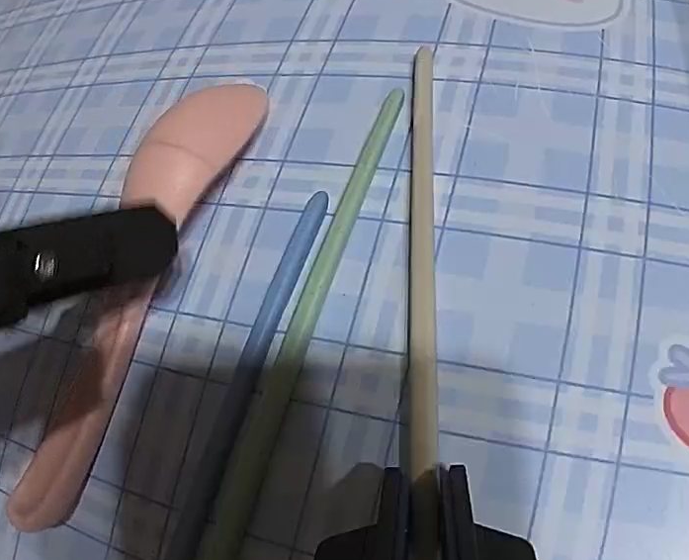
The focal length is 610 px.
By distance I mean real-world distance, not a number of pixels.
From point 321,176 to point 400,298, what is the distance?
4.6 cm

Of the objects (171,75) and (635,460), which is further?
(171,75)

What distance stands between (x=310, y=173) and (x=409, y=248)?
0.130 feet

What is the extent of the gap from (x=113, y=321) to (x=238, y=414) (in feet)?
0.15

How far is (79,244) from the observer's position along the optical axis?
125 millimetres

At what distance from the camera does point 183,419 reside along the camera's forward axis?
0.503ft

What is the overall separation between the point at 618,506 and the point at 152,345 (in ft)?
0.42

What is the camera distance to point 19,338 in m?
0.18

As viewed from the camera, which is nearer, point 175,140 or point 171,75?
point 175,140

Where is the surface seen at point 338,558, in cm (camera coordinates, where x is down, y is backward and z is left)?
(4.4, -9.0, 0.2)

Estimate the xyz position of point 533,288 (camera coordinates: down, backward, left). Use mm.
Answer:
(2, -141, -45)

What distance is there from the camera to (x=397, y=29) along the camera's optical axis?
191mm

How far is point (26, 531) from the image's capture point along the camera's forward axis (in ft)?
0.50

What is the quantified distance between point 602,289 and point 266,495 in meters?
0.10

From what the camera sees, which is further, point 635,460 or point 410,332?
point 410,332

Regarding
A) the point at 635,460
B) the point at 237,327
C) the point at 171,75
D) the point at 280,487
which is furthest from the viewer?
the point at 171,75

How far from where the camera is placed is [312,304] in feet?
0.51

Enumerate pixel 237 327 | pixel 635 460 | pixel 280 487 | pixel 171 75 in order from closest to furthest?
pixel 635 460 < pixel 280 487 < pixel 237 327 < pixel 171 75

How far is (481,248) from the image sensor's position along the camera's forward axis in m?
0.15

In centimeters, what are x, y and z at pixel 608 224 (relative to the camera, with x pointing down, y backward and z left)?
(-1.5, -14.3, -6.6)

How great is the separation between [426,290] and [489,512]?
0.181 feet

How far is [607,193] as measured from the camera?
0.479 feet

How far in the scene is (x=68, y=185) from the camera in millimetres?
205
